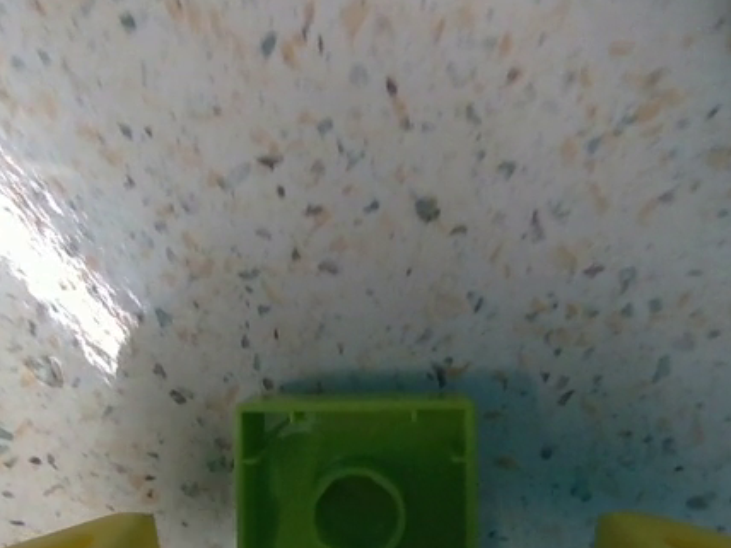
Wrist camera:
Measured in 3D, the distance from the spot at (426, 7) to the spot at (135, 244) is 5.2 cm.
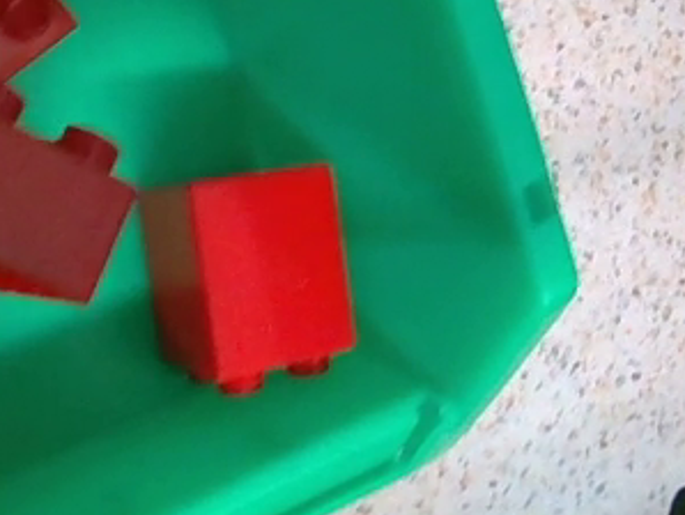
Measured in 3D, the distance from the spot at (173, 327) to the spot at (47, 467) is 3.9 cm.
